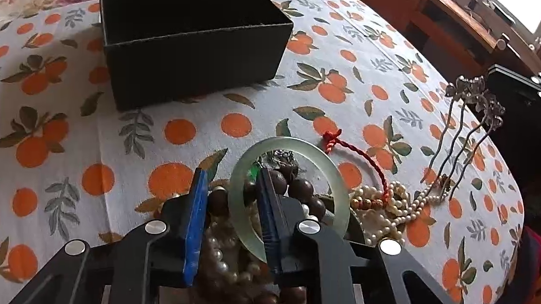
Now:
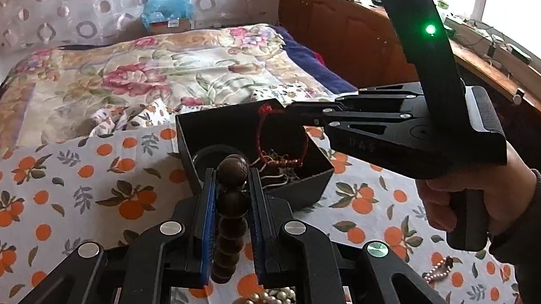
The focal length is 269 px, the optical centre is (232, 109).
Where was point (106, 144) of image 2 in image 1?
[28, 24]
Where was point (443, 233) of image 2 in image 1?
[435, 144]
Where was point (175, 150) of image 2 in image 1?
[101, 21]
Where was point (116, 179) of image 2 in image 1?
[28, 54]
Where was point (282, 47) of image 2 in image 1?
out of view
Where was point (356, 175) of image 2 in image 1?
[324, 60]
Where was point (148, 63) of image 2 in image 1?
out of view
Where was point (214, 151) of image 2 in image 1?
[144, 18]
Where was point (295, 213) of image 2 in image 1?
[241, 88]
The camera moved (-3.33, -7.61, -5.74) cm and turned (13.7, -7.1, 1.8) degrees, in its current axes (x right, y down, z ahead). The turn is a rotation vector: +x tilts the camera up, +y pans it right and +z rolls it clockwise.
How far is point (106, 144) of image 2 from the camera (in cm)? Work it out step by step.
Match in image 1: (28, 24)
Lens distortion: too large to triangulate
Estimated depth ≈ 32.2 cm
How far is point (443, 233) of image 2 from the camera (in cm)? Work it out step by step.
Match in image 1: (435, 144)
Lens distortion: too large to triangulate
Estimated depth ≈ 22.5 cm
